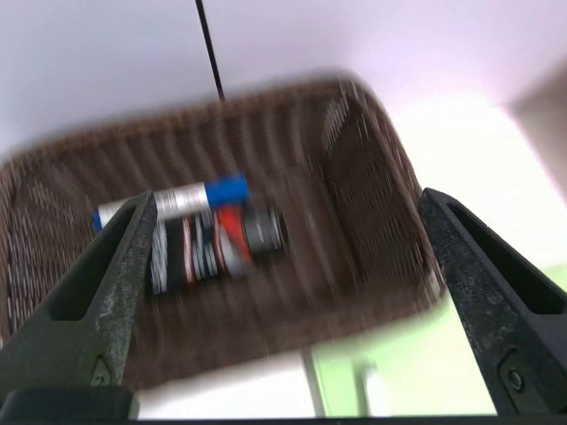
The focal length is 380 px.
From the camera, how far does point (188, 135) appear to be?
0.310 m

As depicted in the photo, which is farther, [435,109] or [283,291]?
[435,109]

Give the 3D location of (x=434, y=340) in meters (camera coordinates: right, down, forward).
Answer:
(0.121, 0.103, 0.317)

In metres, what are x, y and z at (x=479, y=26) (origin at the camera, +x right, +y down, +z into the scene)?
(0.152, -0.144, 0.304)

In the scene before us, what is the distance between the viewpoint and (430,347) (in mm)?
315

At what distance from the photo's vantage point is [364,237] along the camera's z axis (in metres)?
0.317

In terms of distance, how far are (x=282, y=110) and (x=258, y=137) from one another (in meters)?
0.035

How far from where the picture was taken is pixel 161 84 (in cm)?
27.9

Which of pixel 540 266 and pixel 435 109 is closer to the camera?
pixel 540 266

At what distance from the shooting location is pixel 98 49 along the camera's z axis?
0.241 meters

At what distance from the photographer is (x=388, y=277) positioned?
28.8cm

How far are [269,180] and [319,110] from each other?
8.5 cm

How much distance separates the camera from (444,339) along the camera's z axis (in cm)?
31.7

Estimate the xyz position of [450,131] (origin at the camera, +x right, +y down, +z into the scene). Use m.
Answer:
(0.172, -0.083, 0.403)

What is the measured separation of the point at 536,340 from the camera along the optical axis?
7.6 centimetres

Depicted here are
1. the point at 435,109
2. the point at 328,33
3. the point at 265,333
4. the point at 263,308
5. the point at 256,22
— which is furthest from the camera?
the point at 435,109

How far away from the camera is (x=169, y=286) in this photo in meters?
0.312

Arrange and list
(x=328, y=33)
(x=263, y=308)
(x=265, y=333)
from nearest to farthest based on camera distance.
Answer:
(x=265, y=333) < (x=328, y=33) < (x=263, y=308)

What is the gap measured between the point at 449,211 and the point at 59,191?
30.5 cm

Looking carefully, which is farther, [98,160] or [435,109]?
[435,109]

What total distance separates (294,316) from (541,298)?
0.246 meters

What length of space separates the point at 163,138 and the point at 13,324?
169 millimetres

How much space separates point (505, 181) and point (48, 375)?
410 millimetres
